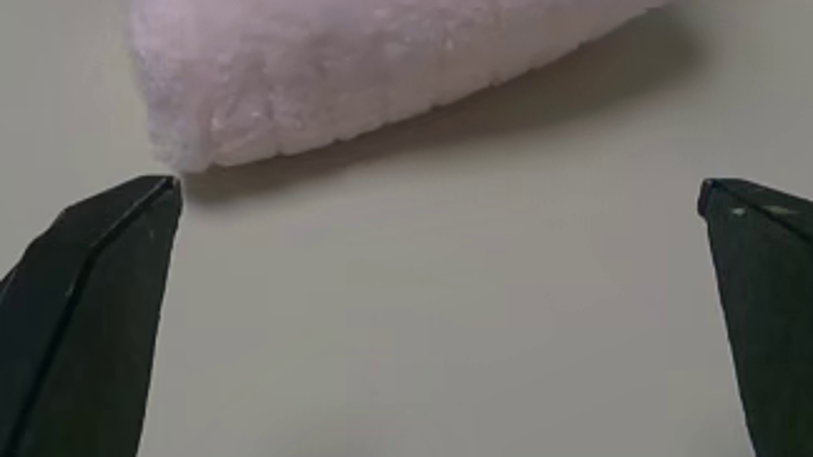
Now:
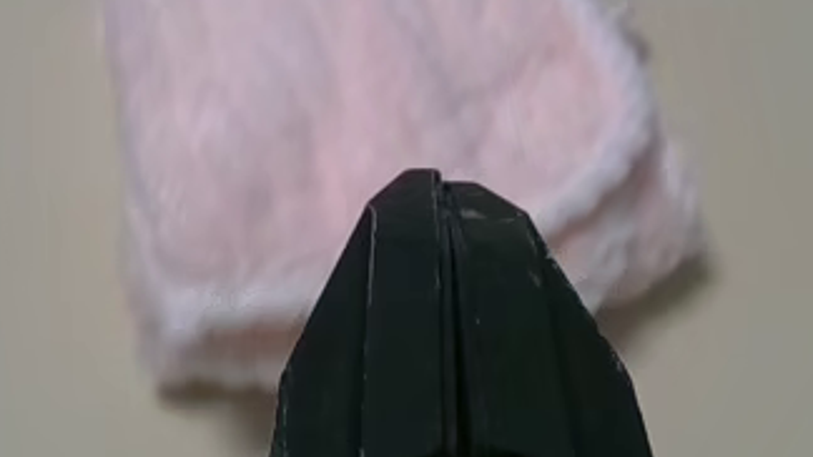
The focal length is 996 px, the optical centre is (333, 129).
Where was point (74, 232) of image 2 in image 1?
[71, 17]
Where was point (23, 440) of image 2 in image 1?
[44, 184]
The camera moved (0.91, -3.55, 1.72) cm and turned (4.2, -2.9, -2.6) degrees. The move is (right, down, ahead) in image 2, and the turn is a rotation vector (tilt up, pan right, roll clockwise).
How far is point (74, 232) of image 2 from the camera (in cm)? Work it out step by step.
Match in image 1: (71, 17)
Lens distortion: small
Without the rotation = (71, 17) rotated by (-4.2, 2.9, 2.6) degrees = (129, 81)
Parallax in y = 81 - 232 = -151 px
Pixels from centre = 81 - 129 = -48 px
Depth = (focal length * move down - pixels from centre * move ahead) / parallax = (996 * (-3.55) - (-48) * 1.72) / (-151) = (-3535.8 - (-82.56)) / (-151) = -3453.24 / (-151) = 22.9 cm
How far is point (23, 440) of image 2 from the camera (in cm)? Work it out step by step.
Match in image 1: (44, 184)
Lens distortion: small
Without the rotation = (44, 184) rotated by (-4.2, 2.9, 2.6) degrees = (92, 244)
Parallax in y = 244 - 440 = -196 px
Pixels from centre = 244 - 129 = 115 px
Depth = (focal length * move down - pixels from centre * move ahead) / parallax = (996 * (-3.55) - 115 * 1.72) / (-196) = (-3535.8 - 197.8) / (-196) = -3733.6 / (-196) = 19.0 cm
